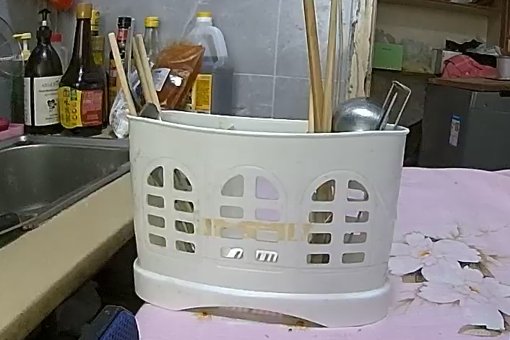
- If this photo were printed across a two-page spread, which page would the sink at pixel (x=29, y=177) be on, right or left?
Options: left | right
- left
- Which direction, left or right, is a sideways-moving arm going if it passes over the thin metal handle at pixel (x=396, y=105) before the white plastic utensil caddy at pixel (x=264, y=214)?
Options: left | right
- left
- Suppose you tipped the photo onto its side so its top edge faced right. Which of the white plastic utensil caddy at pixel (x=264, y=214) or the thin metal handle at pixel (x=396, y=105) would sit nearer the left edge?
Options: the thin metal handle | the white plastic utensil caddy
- the white plastic utensil caddy
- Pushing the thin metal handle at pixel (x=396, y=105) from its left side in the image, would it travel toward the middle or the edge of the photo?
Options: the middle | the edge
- the edge
